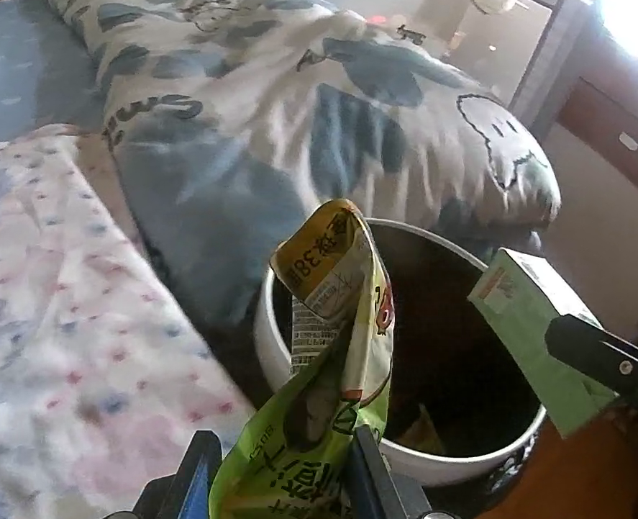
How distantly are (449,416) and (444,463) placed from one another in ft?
0.506

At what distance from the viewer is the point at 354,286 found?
0.429ft

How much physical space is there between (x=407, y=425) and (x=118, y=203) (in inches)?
12.13

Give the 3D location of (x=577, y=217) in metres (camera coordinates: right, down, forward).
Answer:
(0.934, -0.182, 1.408)

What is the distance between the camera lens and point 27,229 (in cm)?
26.3

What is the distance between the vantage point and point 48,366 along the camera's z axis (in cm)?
19.2

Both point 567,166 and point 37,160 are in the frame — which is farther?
point 567,166

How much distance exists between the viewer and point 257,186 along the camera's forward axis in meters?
0.364

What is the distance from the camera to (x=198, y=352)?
0.225m

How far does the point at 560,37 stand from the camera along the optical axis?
0.669m

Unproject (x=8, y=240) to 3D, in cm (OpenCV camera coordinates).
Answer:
(-21.0, -2.1, 25.1)

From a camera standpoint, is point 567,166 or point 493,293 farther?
point 567,166

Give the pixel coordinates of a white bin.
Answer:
(452, 461)

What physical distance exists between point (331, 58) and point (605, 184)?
3.962 feet

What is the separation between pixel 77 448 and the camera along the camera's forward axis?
0.165 meters

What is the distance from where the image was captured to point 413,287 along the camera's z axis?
361mm

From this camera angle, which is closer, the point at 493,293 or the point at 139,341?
the point at 493,293

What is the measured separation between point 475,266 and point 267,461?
0.905 feet

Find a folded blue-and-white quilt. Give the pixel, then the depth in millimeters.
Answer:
(301, 101), 451 millimeters

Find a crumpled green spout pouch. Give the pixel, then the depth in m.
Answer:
(336, 374), 0.119 m

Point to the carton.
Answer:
[523, 331]
